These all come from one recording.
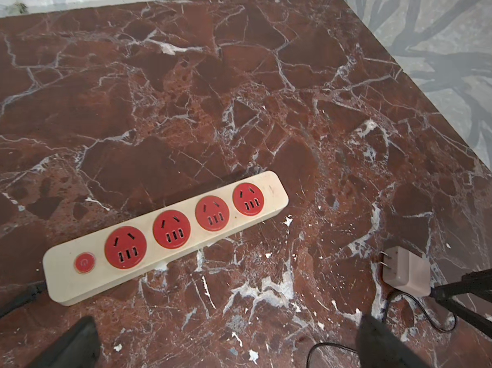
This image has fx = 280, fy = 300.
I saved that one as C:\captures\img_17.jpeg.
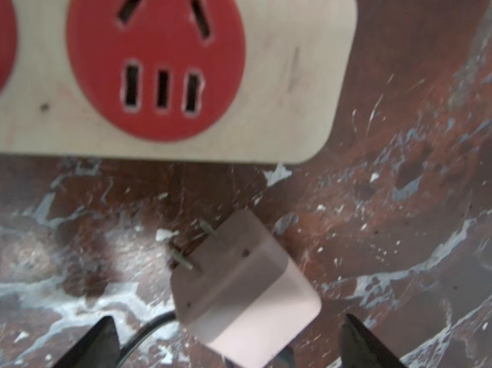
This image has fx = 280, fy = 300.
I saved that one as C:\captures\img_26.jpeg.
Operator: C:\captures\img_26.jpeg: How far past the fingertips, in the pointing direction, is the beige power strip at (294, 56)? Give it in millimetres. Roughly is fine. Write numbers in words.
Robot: twelve millimetres
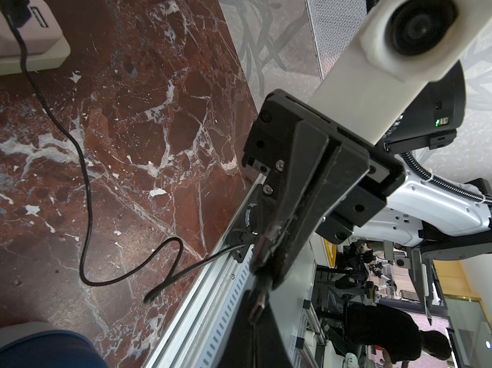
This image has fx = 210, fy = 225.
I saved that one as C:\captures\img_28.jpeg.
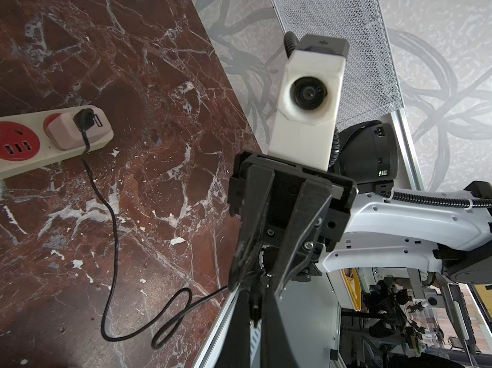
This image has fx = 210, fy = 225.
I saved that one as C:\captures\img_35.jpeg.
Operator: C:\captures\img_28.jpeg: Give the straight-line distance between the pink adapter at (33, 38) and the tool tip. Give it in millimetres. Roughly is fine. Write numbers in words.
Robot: two hundred twenty-eight millimetres
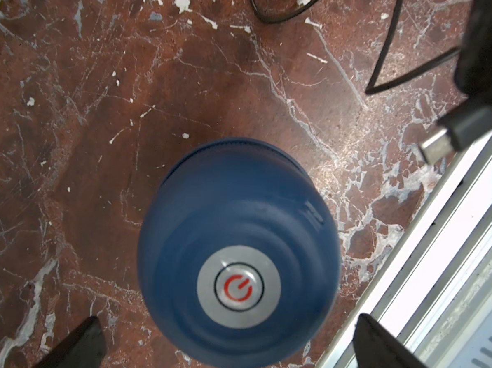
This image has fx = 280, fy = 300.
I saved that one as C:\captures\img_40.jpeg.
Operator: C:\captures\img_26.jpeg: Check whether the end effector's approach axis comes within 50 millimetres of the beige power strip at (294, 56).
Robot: no
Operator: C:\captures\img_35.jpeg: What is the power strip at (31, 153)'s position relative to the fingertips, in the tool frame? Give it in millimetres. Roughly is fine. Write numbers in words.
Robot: left two hundred twenty millimetres, up twenty millimetres, forward one hundred thirty-five millimetres
